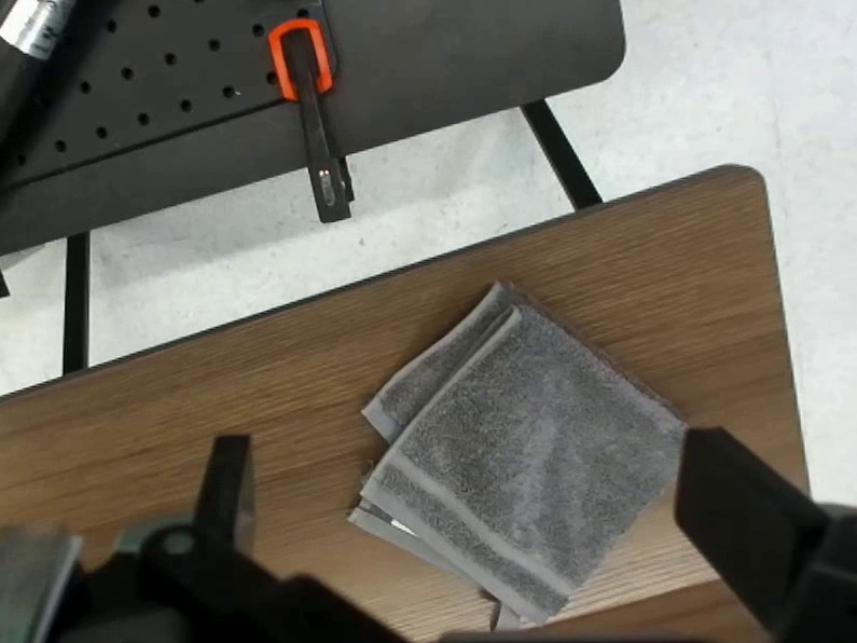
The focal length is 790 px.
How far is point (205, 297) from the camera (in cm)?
130.4
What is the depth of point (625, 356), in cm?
51.3
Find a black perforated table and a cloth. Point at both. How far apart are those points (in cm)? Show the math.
Black perforated table: at (152, 92), depth ≈ 45.9 cm
Cloth: at (537, 451), depth ≈ 52.5 cm
Gap in the image plane ≈ 32.2 cm
Depth gap = 52.5 − 45.9 = 6.6 cm
Distance = √(gap in the image plane² + depth gap²) = √(32.2² + 6.6²) = 32.9 cm
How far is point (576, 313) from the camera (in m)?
0.505
